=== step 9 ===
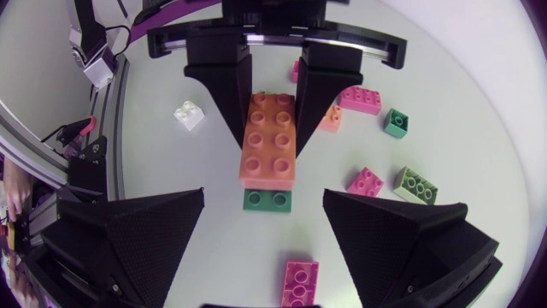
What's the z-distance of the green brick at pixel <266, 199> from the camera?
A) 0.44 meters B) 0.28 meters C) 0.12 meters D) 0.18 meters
C

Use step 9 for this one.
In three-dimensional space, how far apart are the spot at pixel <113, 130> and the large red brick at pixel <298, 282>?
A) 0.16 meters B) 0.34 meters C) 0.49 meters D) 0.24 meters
B

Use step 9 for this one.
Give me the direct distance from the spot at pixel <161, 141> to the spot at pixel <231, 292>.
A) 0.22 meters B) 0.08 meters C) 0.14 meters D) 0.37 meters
A

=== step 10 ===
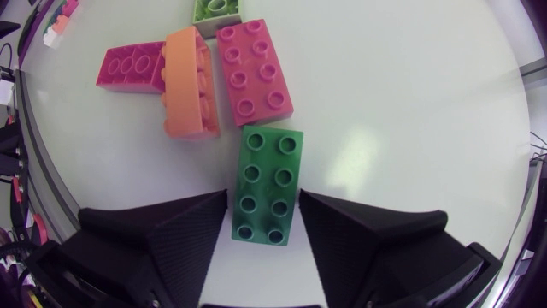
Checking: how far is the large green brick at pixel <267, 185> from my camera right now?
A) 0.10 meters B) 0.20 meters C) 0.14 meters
A

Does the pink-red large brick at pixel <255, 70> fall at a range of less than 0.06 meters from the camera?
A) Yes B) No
B

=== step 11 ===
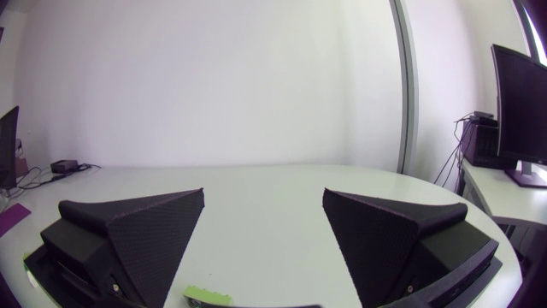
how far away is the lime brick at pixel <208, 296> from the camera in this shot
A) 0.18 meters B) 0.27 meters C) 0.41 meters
A

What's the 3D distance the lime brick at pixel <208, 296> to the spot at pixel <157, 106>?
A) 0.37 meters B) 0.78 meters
B

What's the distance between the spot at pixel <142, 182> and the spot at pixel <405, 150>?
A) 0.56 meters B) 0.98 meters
B

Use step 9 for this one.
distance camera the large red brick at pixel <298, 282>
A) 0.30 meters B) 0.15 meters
B

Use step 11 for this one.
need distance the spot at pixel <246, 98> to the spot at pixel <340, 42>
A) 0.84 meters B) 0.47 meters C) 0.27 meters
B

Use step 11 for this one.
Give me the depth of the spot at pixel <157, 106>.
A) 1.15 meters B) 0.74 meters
B

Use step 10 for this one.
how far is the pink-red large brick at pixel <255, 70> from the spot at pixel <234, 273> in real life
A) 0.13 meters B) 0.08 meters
A

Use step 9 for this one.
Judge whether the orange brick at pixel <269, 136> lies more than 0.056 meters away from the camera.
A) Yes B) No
A

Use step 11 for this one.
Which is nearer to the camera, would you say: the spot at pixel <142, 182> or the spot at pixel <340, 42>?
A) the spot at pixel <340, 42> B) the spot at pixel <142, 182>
B

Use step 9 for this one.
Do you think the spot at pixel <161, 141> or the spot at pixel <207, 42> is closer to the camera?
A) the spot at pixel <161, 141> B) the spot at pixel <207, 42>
B

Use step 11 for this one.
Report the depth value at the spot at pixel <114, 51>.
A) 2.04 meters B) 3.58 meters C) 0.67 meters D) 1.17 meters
C

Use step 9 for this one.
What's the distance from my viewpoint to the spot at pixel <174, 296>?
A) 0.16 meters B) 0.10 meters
A

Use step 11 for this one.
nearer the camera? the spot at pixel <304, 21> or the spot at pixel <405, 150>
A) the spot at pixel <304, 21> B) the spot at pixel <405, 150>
B

